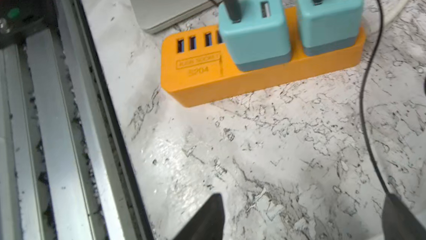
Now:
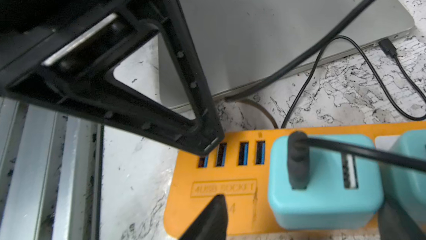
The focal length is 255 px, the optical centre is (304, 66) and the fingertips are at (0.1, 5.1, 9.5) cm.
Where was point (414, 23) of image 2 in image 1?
out of view
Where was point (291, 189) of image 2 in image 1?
[232, 23]
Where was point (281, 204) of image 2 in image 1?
[227, 32]
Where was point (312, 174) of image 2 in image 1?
[243, 13]
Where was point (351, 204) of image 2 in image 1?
[267, 24]
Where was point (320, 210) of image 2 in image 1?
[250, 30]
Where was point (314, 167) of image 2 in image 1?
[244, 9]
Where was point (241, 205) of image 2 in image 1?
[212, 67]
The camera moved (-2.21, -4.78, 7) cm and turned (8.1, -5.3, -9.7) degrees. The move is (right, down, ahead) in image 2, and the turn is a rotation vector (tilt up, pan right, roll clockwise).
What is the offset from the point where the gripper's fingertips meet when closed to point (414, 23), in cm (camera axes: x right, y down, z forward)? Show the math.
Same point in image 1: out of view, so can't triangulate
Depth by eye ≈ 22.3 cm
Right of the camera ≈ 9.6 cm
Down from the camera ≈ -3.6 cm
Offset = (right, down, depth) - fingertips = (9.6, -3.6, 22.3) - (0.1, 5.1, 9.5) = (9.5, -8.7, 12.8) cm
If I closed now, would that point be between the fingertips? no
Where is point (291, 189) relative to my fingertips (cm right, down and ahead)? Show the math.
Same point in image 1: (232, 23)
Lens distortion: small, but non-square pixels can throw off triangulation
Depth by eye ≈ 8.9 cm
Right of the camera ≈ -0.4 cm
Down from the camera ≈ 4.0 cm
Offset = (right, down, depth) - fingertips = (-0.4, 4.0, 8.9) - (0.1, 5.1, 9.5) = (-0.5, -1.1, -0.6) cm
If I closed now, would that point be between the fingertips? maybe
